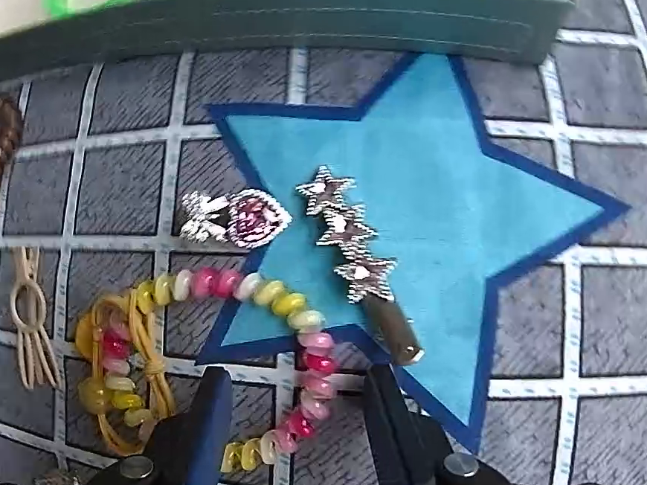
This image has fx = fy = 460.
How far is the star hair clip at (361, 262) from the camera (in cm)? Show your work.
Real size ≈ 6.2 cm
Opposite edges: (315, 174), (414, 363)
Size in pixels = √((414 - 315)² + (363 - 174)²) = 213 px
Depth = focal length · real size / size in pixels = 460 · 6.2 / 213 = 13.4 cm
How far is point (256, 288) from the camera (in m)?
0.135
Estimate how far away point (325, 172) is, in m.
0.136
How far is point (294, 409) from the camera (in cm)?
12.9
